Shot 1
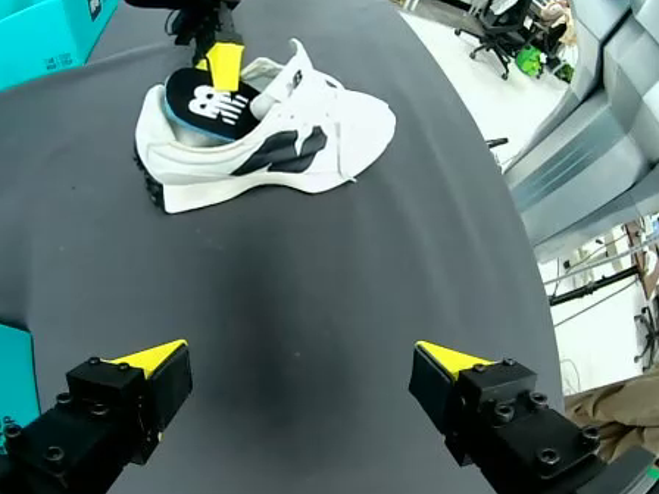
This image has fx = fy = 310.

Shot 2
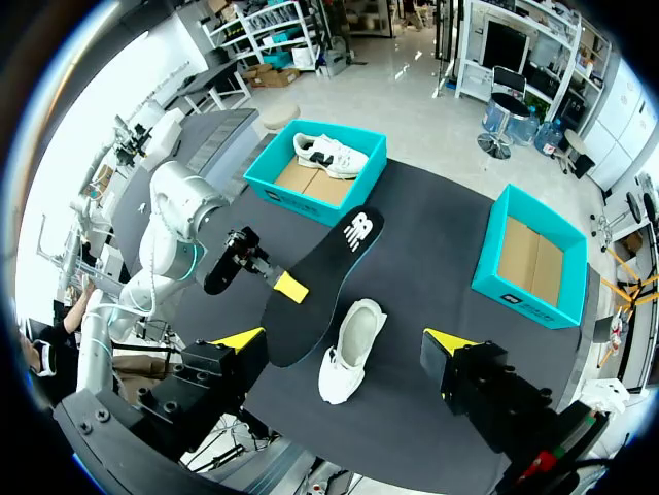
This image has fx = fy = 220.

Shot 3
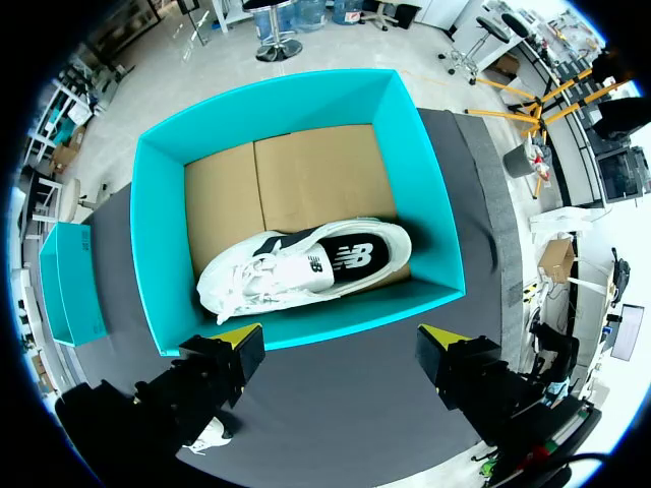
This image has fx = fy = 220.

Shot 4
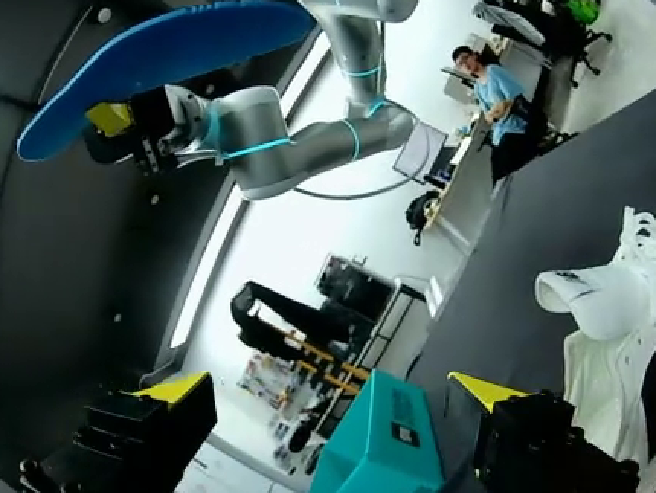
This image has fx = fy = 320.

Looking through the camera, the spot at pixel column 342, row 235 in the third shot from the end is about 30.0 cm away.
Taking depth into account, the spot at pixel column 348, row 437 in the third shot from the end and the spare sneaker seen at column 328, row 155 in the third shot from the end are 86.8 cm apart.
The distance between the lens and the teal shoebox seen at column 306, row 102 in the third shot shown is 24.3 cm.
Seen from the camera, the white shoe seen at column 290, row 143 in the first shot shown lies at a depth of 26.6 cm.
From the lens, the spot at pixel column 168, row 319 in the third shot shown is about 19.8 cm away.
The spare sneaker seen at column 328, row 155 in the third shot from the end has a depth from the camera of 65.8 cm.
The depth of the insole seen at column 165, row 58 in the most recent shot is 16.1 cm.
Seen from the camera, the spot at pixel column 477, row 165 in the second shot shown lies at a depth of 155.0 cm.
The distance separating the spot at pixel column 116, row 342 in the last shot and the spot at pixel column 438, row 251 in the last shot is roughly 387.2 cm.
